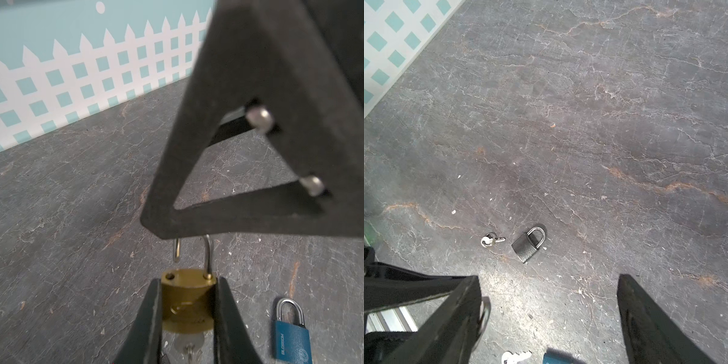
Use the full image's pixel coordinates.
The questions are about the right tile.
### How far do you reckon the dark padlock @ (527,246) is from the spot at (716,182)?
roughly 27.2 centimetres

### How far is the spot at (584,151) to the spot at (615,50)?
roughly 18.5 centimetres

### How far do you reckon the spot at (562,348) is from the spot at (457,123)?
roughly 39.1 centimetres

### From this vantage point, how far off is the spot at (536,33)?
roughly 40.5 centimetres

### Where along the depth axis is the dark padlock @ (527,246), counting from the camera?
roughly 30.2 centimetres

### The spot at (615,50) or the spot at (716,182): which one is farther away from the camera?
the spot at (615,50)

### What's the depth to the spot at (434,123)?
roughly 41.8 centimetres

